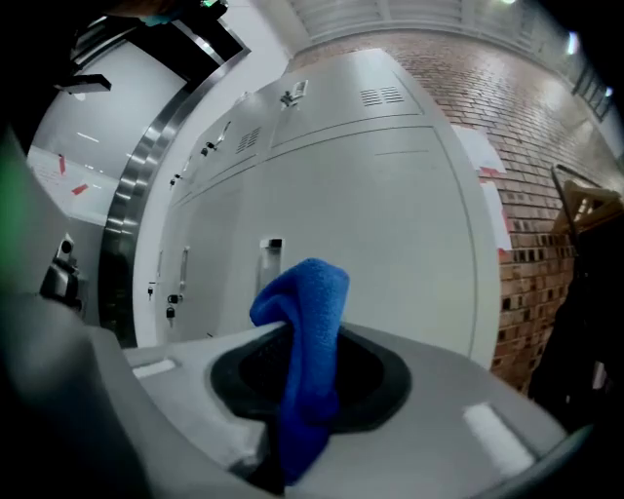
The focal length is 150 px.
how far away is the spot at pixel <424, 205> from the blue cloth @ <307, 340>
I need it in cm.
Answer: 16.3 centimetres
How far does the spot at pixel <242, 271> lie from the point of view of this shot (cm)?
Answer: 21.3 centimetres
How far from the camera would you say the blue cloth @ <307, 340> is (cm)?
Answer: 8.5 centimetres
Depth estimate for the spot at pixel <336, 370>, please. I need it in cm.
Answer: 8.0 centimetres
How much depth separates the spot at pixel <376, 170> from the spot at pixel <209, 144> (cm)?
Answer: 18.9 centimetres
